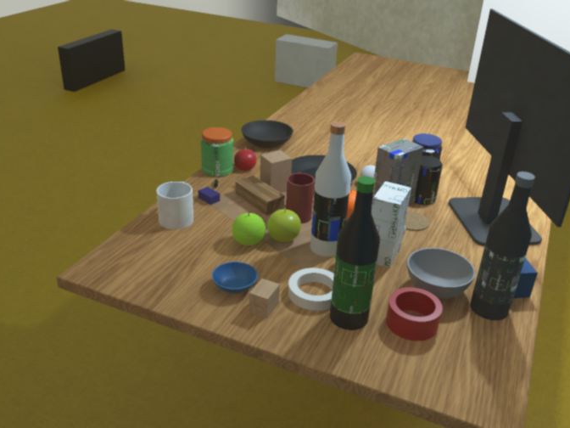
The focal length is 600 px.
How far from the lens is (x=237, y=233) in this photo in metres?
1.34

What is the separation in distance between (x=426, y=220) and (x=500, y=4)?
123.0 centimetres

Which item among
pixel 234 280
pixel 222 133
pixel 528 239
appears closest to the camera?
pixel 528 239

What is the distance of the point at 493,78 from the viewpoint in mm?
1485

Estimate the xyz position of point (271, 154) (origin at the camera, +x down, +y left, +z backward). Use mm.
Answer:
(-156, 34, -1573)

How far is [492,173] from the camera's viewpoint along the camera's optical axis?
1.44 m

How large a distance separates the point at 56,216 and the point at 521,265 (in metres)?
2.25

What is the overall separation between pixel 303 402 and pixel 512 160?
3.306ft

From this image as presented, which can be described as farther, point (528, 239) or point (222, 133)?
point (222, 133)

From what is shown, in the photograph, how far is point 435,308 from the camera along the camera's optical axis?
1.14m

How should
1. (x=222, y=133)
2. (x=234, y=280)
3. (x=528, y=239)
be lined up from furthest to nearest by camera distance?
(x=222, y=133) > (x=234, y=280) > (x=528, y=239)

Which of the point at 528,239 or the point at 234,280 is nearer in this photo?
the point at 528,239

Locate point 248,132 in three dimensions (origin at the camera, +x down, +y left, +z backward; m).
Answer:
(-0.251, 0.112, -1.874)

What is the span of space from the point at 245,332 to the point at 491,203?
0.70 metres

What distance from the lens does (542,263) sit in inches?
53.62

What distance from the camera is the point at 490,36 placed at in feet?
4.90

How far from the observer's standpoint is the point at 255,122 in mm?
1895

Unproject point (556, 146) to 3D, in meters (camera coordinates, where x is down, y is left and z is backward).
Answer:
(-0.136, -0.550, -1.216)

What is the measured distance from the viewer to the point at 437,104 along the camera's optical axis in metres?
2.23

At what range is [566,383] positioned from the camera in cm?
203.6

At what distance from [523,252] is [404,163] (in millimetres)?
435

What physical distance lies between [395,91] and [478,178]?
72.9 cm
